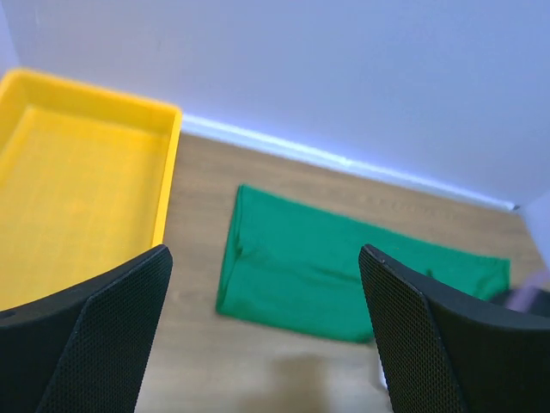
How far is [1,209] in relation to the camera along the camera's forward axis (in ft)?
1.412

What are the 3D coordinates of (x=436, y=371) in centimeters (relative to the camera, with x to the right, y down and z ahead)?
(3.7, 3.8, 7.9)

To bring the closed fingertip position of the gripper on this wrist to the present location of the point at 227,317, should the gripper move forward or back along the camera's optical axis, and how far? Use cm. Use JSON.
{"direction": "forward", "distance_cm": 31.4}

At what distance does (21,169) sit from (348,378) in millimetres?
551

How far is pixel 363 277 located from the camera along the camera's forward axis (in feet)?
0.473

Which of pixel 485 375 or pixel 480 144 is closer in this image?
pixel 485 375

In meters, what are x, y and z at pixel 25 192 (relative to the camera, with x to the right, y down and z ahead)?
(-0.345, -0.026, 0.454)

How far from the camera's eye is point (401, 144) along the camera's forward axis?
731 mm

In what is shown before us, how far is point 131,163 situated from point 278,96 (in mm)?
288

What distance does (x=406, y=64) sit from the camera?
0.582 meters

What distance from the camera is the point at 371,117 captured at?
0.669m

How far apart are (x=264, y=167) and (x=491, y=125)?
1.583 feet

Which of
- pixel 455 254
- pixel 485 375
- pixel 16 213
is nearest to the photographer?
pixel 485 375

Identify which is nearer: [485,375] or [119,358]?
[485,375]

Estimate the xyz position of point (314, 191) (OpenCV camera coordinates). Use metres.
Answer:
(0.071, -0.039, 0.659)

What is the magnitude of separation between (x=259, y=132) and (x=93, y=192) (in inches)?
13.25

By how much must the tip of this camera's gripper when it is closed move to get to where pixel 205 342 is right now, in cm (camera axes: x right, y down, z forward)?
(-8.7, 15.4, 28.6)

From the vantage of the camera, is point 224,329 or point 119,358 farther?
point 224,329

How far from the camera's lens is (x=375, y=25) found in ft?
1.732

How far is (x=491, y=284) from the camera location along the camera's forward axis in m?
0.695

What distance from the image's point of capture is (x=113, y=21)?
51.5 cm

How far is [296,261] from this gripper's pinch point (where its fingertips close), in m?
0.407

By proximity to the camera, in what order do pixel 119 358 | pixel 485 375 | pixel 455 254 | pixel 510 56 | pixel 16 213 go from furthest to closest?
pixel 455 254, pixel 510 56, pixel 16 213, pixel 119 358, pixel 485 375

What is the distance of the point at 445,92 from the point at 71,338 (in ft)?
2.319

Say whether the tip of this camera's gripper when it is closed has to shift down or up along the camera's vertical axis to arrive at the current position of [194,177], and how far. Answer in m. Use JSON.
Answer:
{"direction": "up", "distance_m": 0.074}

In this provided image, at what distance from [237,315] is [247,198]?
205 mm

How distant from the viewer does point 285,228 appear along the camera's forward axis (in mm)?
584
